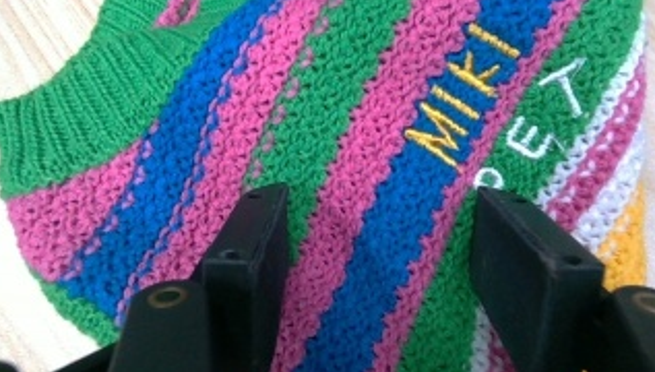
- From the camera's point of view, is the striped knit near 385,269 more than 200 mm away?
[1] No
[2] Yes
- 1
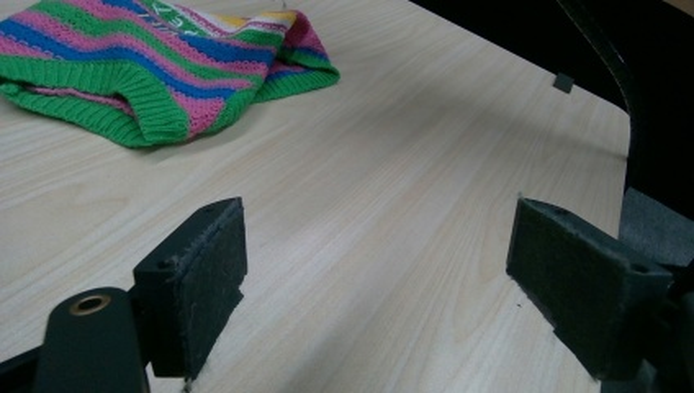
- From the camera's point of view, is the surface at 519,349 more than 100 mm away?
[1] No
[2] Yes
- 2
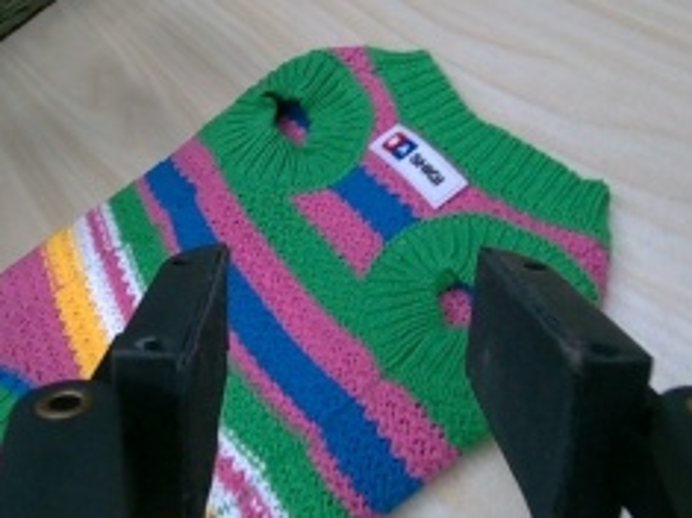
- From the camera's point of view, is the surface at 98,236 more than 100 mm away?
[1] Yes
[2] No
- 1
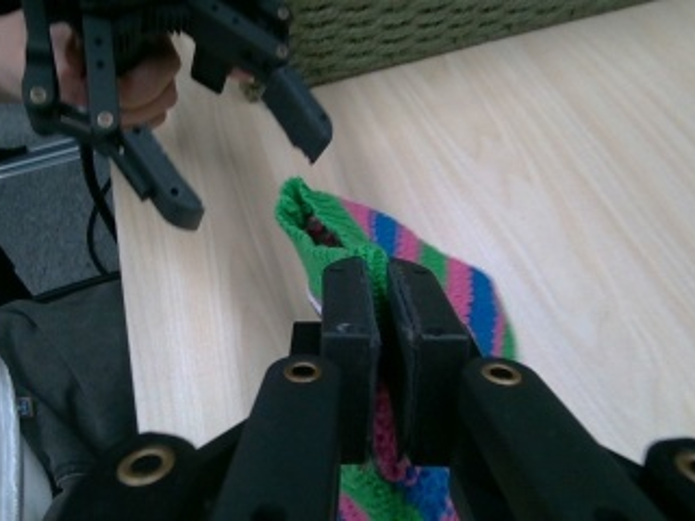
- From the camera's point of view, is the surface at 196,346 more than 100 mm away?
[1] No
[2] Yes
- 2
